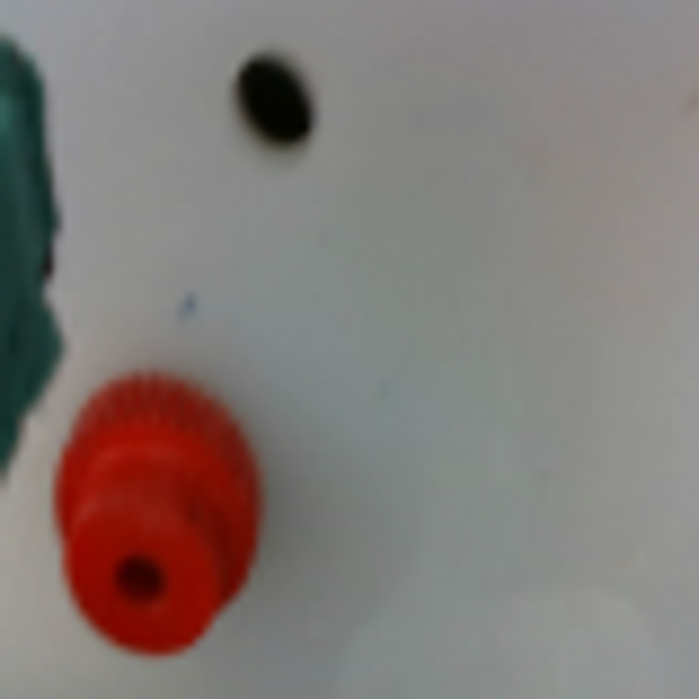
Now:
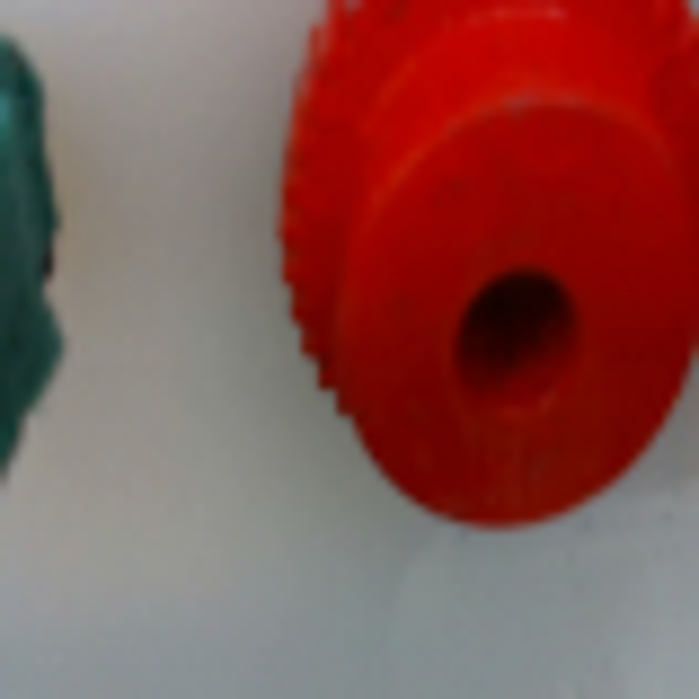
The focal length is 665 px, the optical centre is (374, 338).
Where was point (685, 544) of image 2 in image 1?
out of view
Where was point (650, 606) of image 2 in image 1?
out of view
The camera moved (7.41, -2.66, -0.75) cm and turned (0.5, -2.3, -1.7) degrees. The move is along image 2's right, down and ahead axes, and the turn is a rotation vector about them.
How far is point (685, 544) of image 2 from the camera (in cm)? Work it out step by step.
Same point in image 1: out of view, so can't triangulate
Estimated depth ≈ 32.2 cm
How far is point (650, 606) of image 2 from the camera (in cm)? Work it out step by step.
Same point in image 1: out of view, so can't triangulate
Estimated depth ≈ 32.8 cm
